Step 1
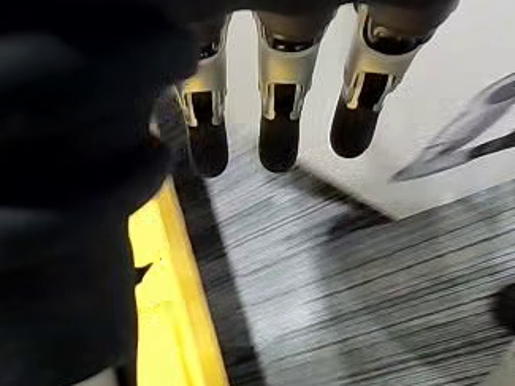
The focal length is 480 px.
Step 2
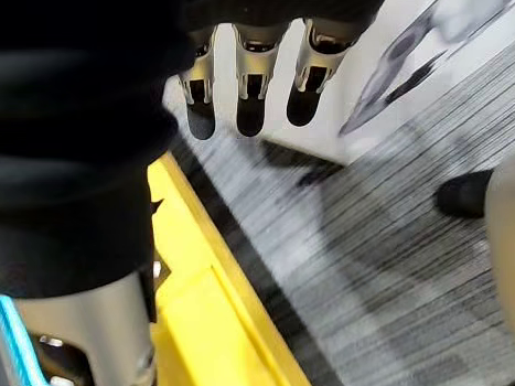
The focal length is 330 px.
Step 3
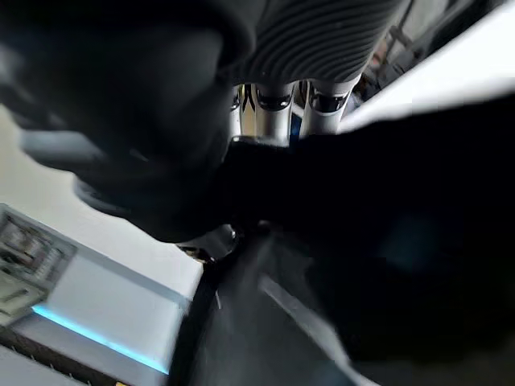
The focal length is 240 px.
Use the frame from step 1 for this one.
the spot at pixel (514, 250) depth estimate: 0.51 metres
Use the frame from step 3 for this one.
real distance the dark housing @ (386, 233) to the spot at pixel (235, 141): 0.06 metres
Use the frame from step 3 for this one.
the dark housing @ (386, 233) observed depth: 0.07 metres
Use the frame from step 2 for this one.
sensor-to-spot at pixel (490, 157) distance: 0.50 metres
